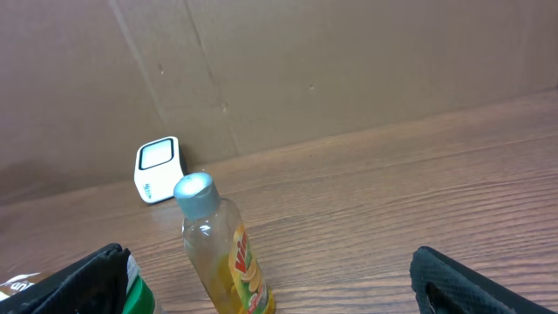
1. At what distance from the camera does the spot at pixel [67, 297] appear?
6.8 cm
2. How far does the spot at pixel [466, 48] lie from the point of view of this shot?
52.5 cm
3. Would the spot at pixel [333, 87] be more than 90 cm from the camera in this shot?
No
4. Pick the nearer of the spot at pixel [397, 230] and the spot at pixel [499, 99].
The spot at pixel [397, 230]
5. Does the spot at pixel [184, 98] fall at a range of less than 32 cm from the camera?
No
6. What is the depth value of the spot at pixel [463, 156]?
43.2 cm
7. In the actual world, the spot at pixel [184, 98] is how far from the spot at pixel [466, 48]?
56.8 cm
